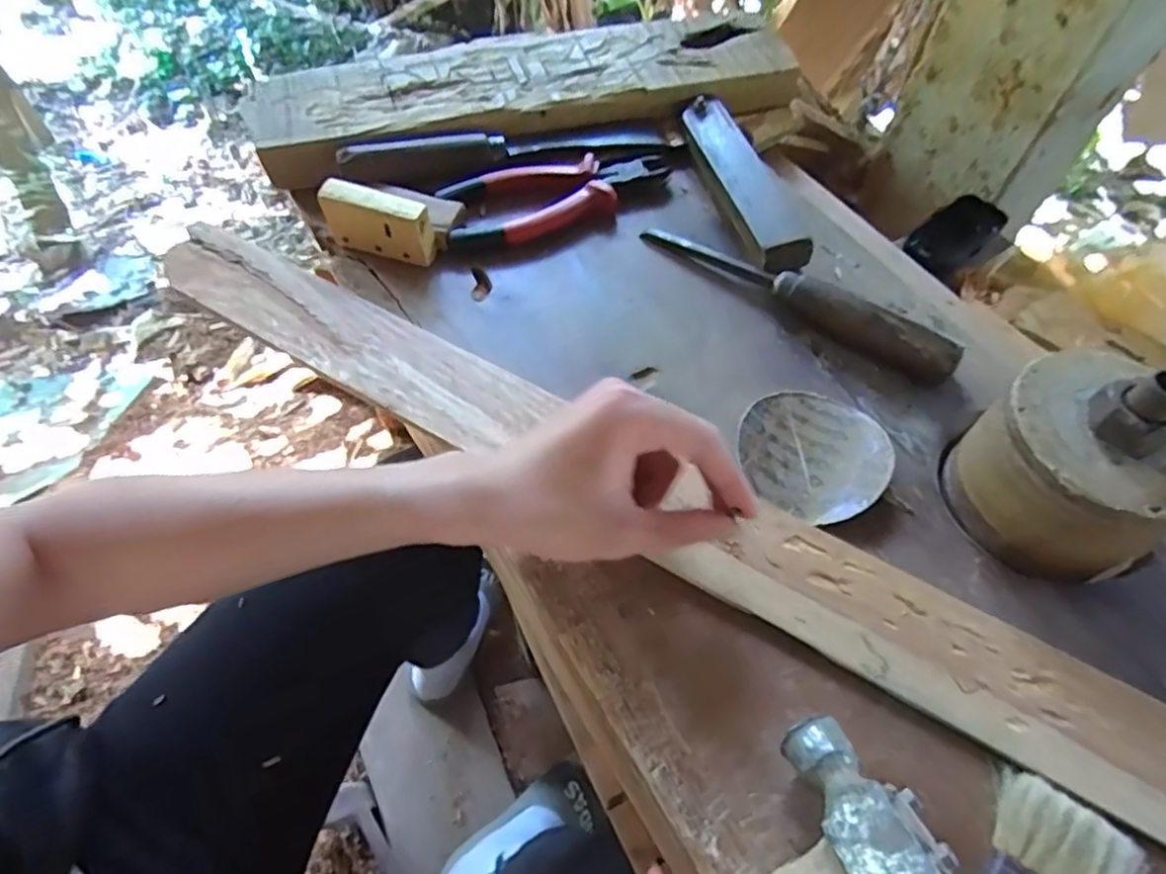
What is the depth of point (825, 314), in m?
0.449
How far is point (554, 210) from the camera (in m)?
0.519
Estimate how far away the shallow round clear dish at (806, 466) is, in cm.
39.7
